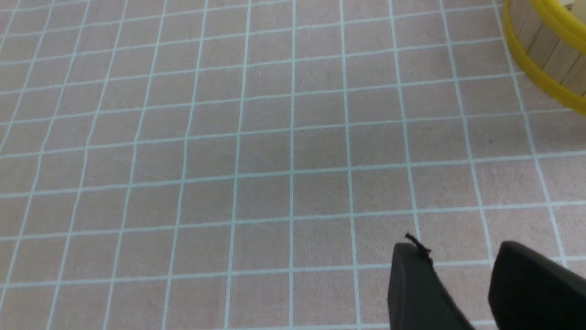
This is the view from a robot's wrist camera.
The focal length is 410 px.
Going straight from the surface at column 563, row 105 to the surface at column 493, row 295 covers 28.5 centimeters.
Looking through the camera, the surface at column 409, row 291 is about 8.5 centimeters away.
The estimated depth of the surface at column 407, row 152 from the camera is 33.7 centimeters.
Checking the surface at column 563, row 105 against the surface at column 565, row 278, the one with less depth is the surface at column 565, row 278.
